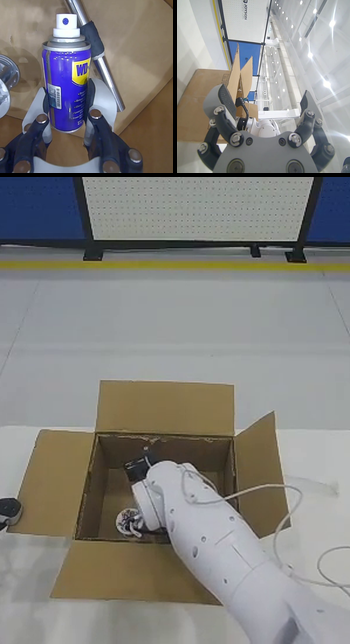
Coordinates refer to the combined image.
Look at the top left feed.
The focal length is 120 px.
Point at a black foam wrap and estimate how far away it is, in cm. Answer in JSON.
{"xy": [92, 32], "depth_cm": 11.5}
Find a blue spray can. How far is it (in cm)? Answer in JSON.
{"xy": [64, 68], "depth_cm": 9.6}
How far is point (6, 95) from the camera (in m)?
0.099
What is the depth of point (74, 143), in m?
0.193
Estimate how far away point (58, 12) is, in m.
0.119
